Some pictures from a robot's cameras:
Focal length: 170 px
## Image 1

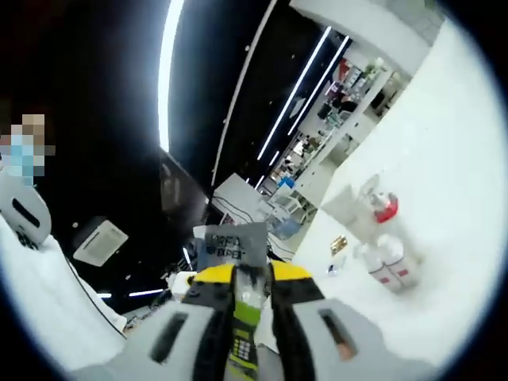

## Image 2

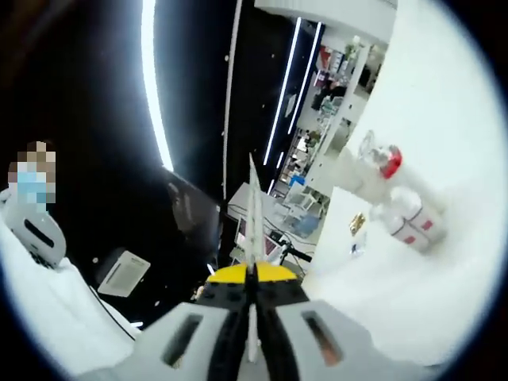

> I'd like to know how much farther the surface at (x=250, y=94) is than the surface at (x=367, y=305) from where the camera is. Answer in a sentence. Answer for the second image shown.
How much farther the surface at (x=250, y=94) is than the surface at (x=367, y=305) from the camera: 303.4 centimeters.
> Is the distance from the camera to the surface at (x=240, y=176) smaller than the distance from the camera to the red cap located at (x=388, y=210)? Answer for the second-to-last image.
no
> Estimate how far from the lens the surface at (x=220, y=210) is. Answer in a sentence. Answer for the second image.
The distance between the lens and the surface at (x=220, y=210) is 62.0 centimeters.
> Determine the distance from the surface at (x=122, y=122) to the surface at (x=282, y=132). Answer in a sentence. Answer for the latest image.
A straight line from the surface at (x=122, y=122) to the surface at (x=282, y=132) would be 495.5 centimeters long.
